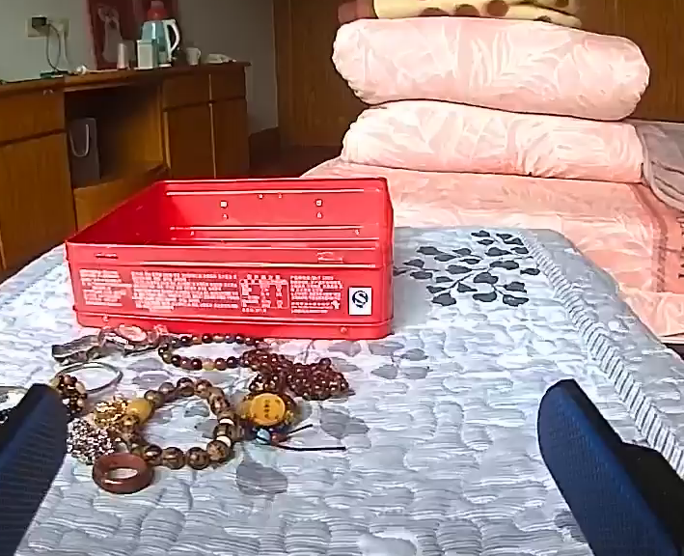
The distance from the camera to the surface at (466, 4) is 3.6 feet.
The surface at (13, 380) lies at roughly 1.1 feet from the camera.
In the depth comparison of the surface at (659, 77) and the open red tin box at (235, 276), the closer one is the open red tin box at (235, 276).
Comparing the surface at (280, 109) with the surface at (134, 173), the nearer to the camera is the surface at (134, 173).
Of the surface at (621, 21) and the surface at (21, 37), the one nearer the lens is the surface at (21, 37).
